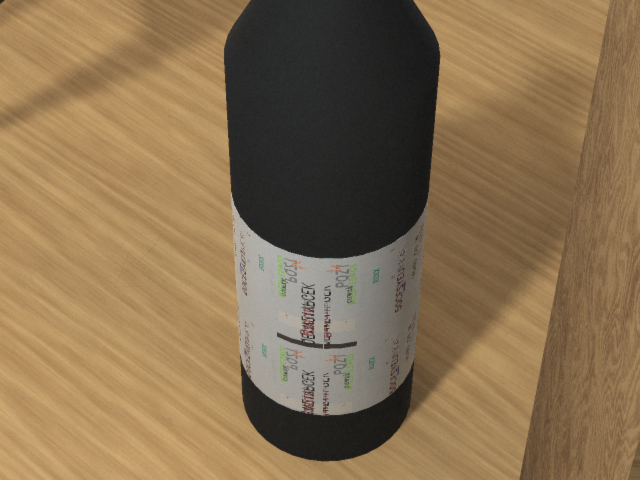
Query: Where along the depth axis is the spot at column 284, row 267, counting from the camera? Round it.
Result: 26in
Query: Hey, which is nearer the camera, the spot at column 523, row 422 or the spot at column 418, row 72?
Result: The spot at column 418, row 72
Query: Give an estimate of the distance between the spot at column 284, row 267 and the spot at column 160, row 466. Round it.
Result: 6in
Query: If I'm looking through this camera, how far away is the spot at column 543, row 448? Round it.
Result: 23in
Query: Judging from the image, how far is the spot at column 418, row 72 from the spot at column 429, row 152? Round it.
Result: 2in
Query: Work out how far the spot at column 304, row 330 is from the camera's viewpoint. Round it.
Result: 27in
Query: Say whether the spot at column 429, row 152 is located less than 54in from the camera that shot this. Write 1 for yes and 0 for no.
Result: 1
